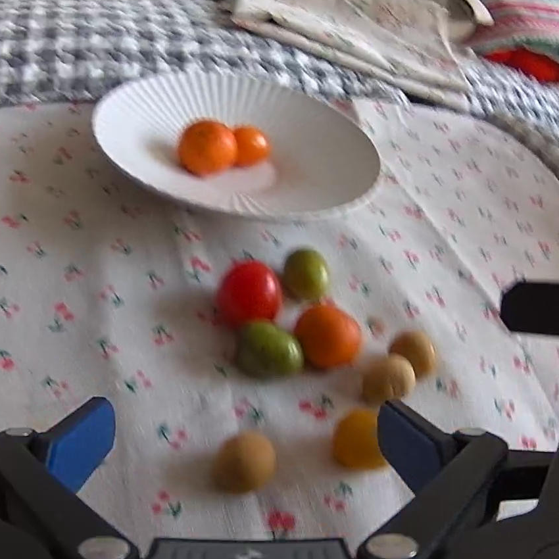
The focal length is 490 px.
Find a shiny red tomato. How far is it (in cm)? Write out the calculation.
Pixel: (248, 294)
Opposite edges: (216, 299), (280, 286)
Apparent size = sqrt((280 - 216)^2 + (299 - 286)^2) = 65 px
Physical size: about 3.4 cm
Distance = focal length * physical size / apparent size = 490 * 3.4 / 65 = 25.6 cm
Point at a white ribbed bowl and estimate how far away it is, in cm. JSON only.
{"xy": [321, 170], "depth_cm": 36.8}
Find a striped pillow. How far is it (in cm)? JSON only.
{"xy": [540, 12], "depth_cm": 58.5}
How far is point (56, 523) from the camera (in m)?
0.064
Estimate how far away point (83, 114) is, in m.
0.397
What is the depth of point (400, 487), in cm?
21.2
